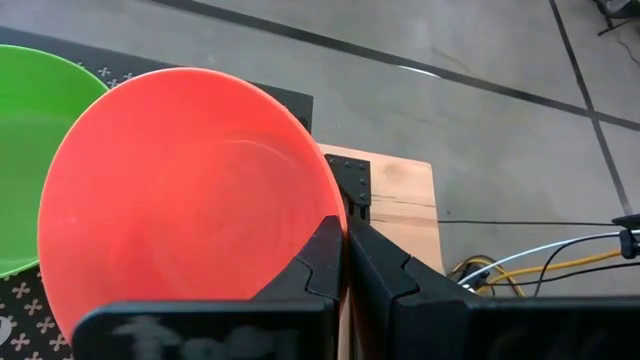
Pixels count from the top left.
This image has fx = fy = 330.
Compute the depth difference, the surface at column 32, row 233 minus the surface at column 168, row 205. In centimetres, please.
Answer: Looks like 3.1 cm.
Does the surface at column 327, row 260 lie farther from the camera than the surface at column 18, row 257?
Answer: No
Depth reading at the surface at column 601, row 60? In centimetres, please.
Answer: Depth: 252.3 cm.
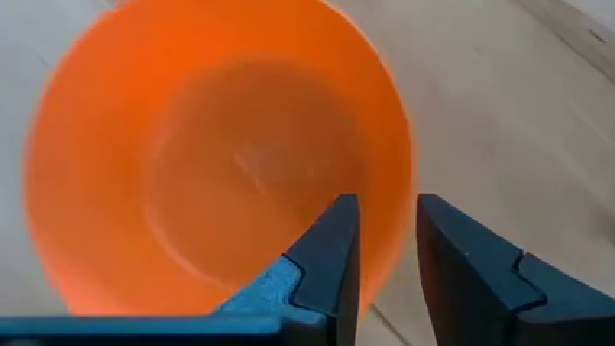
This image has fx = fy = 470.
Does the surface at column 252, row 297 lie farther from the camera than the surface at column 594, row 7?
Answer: No
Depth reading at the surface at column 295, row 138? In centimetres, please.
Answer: Depth: 18.1 cm.
